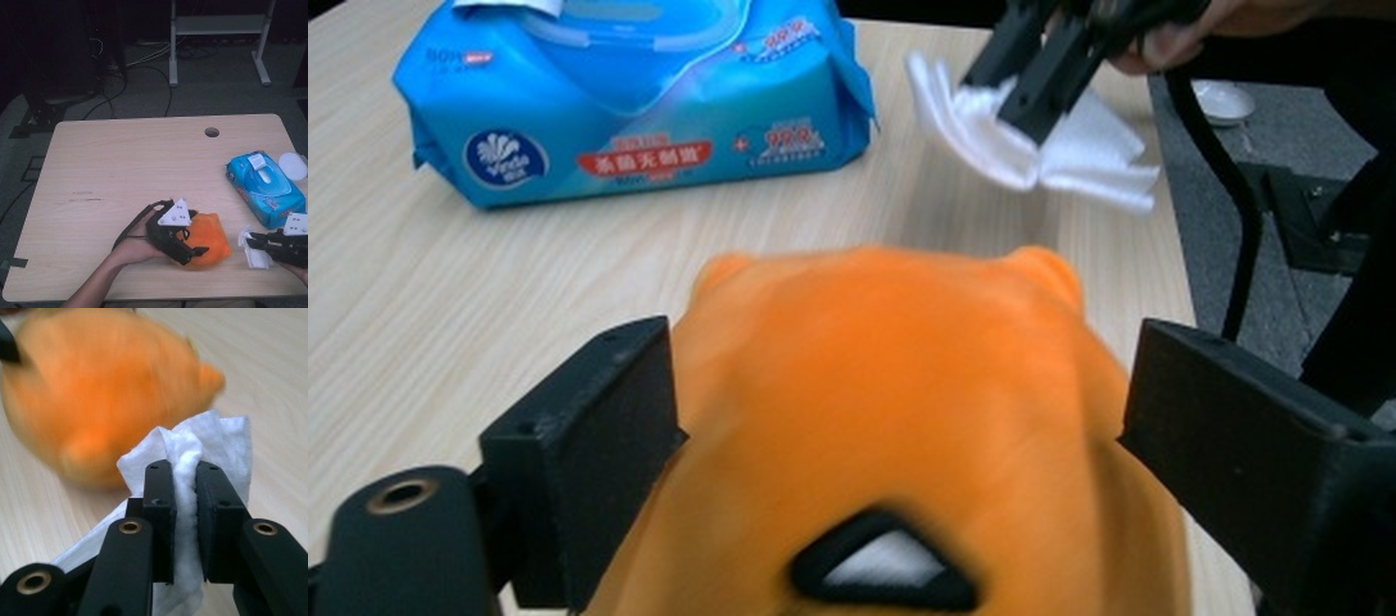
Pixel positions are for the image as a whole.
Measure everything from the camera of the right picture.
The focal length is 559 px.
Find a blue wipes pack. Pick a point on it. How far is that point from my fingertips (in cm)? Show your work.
Where the fingertips would meet: at (899, 345), depth ≈ 11.4 cm
Blue wipes pack: at (629, 103), depth ≈ 24.0 cm
Ahead = object depth − fingertip depth = 24.0 − 11.4 = 12.6 cm
Right of the fingertips ≈ -10.6 cm
Down from the fingertips ≈ -9.6 cm
Total distance = √(ahead² + right² + down²) = √(12.6² + (-10.6)² + (-9.6)²) = 19.1 cm
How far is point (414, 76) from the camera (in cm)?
23.2
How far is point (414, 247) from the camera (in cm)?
26.3
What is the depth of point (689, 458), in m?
0.10
